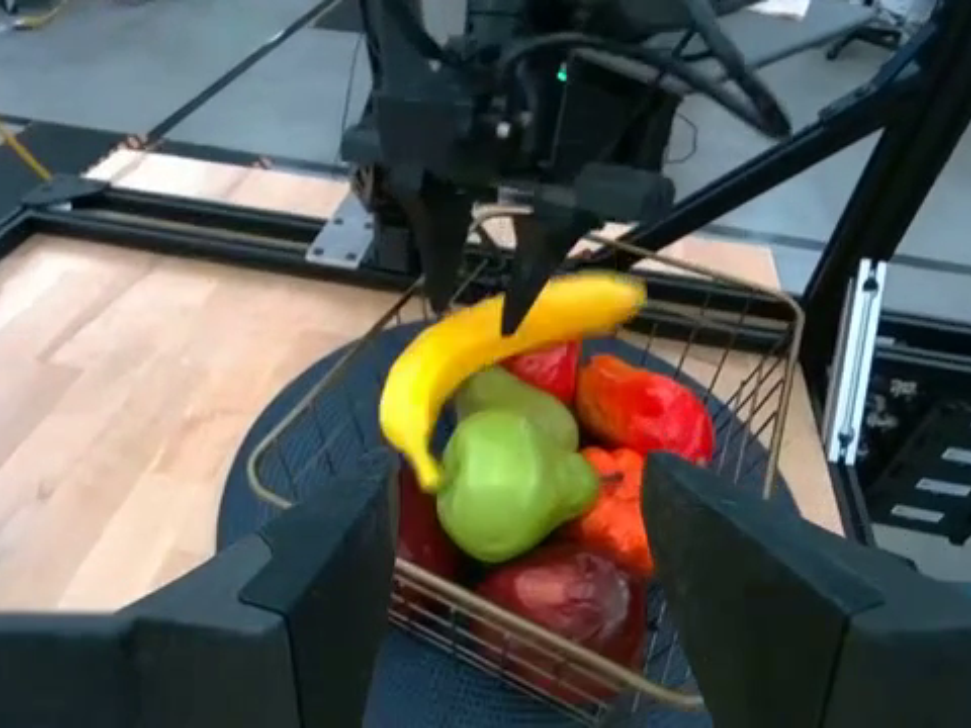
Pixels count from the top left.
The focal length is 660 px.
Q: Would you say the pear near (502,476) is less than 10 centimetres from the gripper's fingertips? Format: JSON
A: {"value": false}
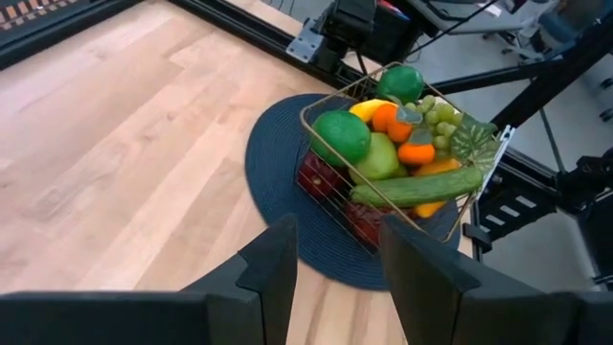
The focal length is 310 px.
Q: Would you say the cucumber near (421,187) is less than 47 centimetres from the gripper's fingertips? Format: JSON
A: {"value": true}
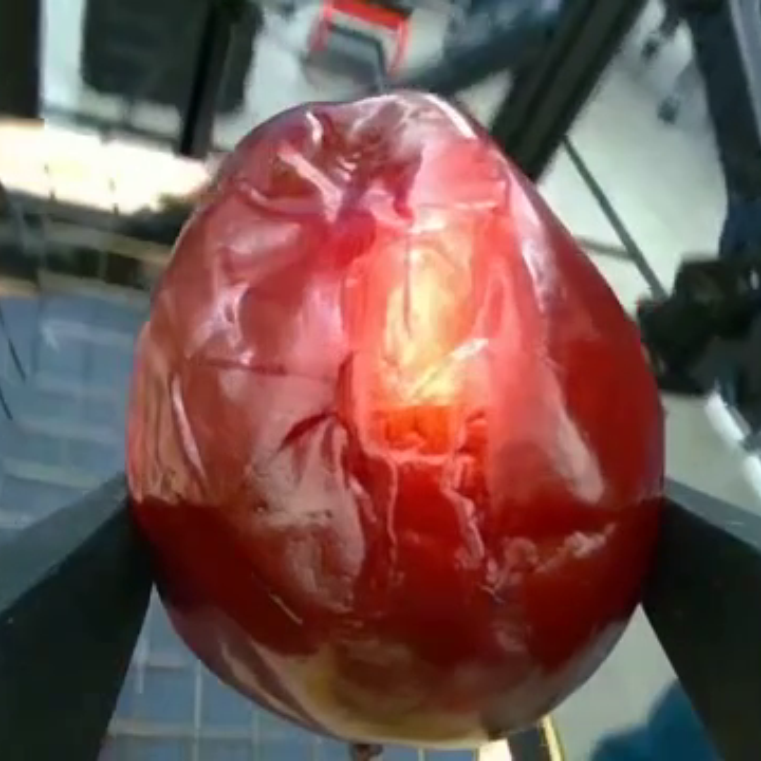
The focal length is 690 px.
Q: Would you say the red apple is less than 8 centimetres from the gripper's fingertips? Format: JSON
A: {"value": true}
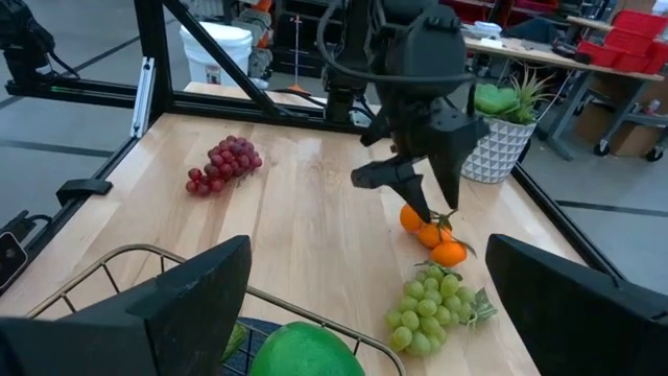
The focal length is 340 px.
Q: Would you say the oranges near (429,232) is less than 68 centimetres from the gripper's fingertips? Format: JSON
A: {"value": true}
